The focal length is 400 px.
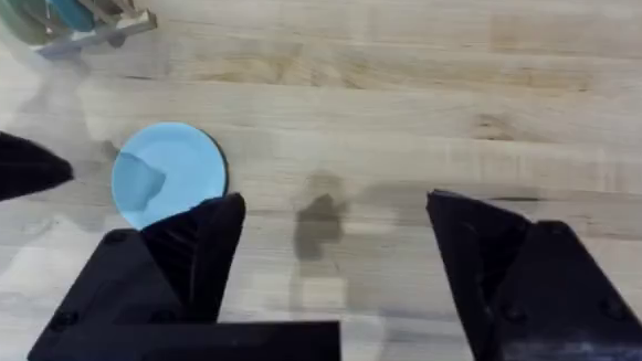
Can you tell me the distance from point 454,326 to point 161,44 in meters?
0.412

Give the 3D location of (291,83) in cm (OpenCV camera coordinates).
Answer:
(-3.1, -10.1, 41.7)

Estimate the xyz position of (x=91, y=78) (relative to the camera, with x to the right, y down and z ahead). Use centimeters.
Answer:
(-24.2, -10.8, 43.1)

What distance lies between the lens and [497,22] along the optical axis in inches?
16.10

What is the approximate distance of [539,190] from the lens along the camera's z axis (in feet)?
1.285

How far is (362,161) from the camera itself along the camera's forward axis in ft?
1.330

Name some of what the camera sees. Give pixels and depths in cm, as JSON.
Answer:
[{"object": "dish rack", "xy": [91, 29], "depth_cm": 38.9}]

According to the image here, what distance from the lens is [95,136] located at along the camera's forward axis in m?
0.425

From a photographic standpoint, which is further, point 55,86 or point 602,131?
point 55,86

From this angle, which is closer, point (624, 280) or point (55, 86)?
point (624, 280)

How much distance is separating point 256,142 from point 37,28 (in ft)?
0.748

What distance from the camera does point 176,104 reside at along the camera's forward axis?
42.3 centimetres

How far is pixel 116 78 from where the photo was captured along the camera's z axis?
429 mm

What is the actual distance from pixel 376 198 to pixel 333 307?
115 millimetres

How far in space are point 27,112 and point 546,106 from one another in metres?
0.537

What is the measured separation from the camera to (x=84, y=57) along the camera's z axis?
0.433m

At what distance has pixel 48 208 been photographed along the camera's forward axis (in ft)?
1.384
